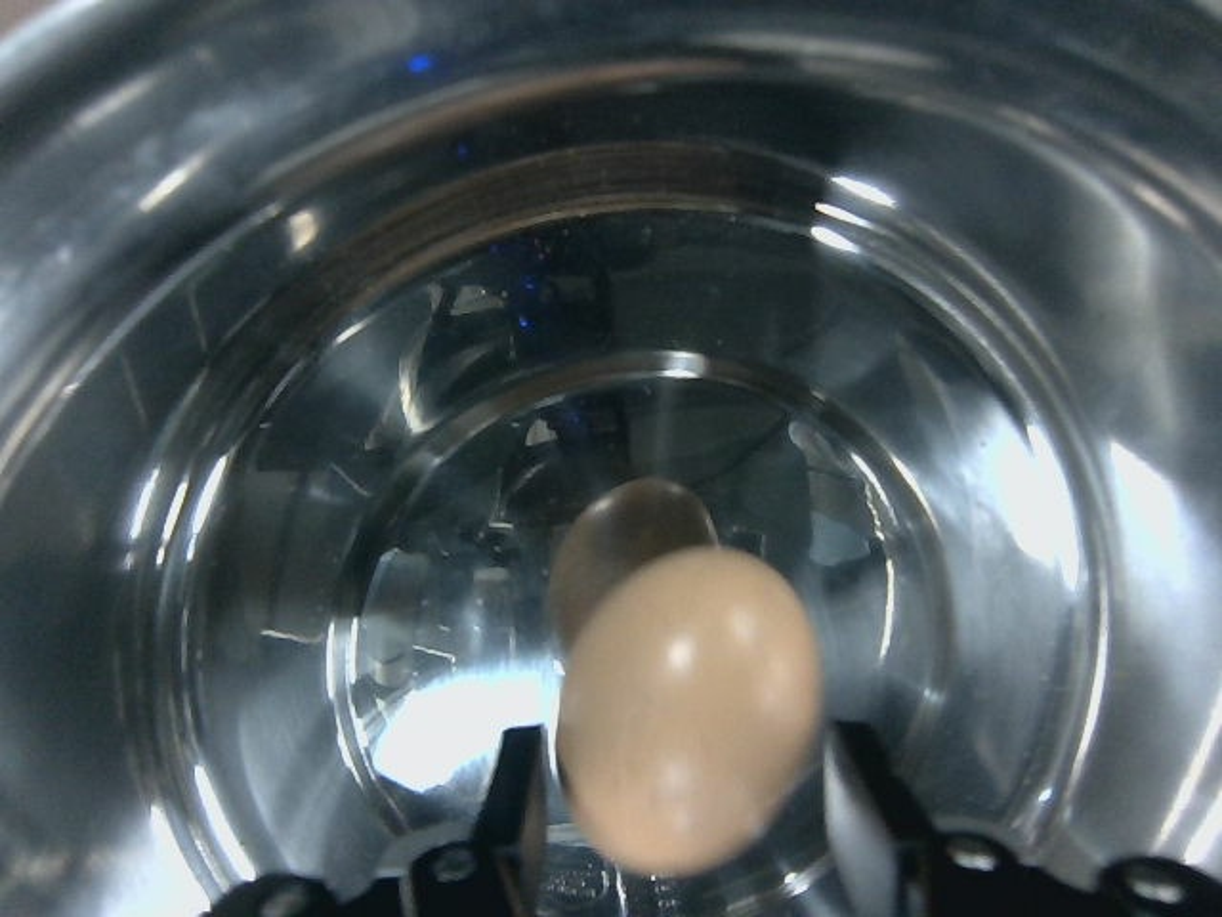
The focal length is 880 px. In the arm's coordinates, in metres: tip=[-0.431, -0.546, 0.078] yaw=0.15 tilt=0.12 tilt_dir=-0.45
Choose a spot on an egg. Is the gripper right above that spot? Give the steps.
Egg: pixel (690, 705)
Where the gripper would land: (684, 778)
Error right in the image ≈ -0.003 m
Error up in the image ≈ 0.024 m
Image right, in the arm's axes = (cos(yaw), sin(yaw)) = (cos(0.15), sin(0.15)) = (0.989, 0.149)
Image up, in the arm's axes = (-sin(yaw), cos(yaw)) = (-0.149, 0.989)
Move = error right × image right + error up × image up = -0.003 × (0.989, 0.149) + 0.024 × (-0.149, 0.989) = (-0.007, 0.023) m
New position = tip + move = (-0.431, -0.546) + (-0.007, 0.023) = (-0.438, -0.523) m
Distance to move = √((-0.007)² + 0.023²) = 0.024 m
Lined up (within 0.02 m)? 0.024 ≥ 0.02, so no
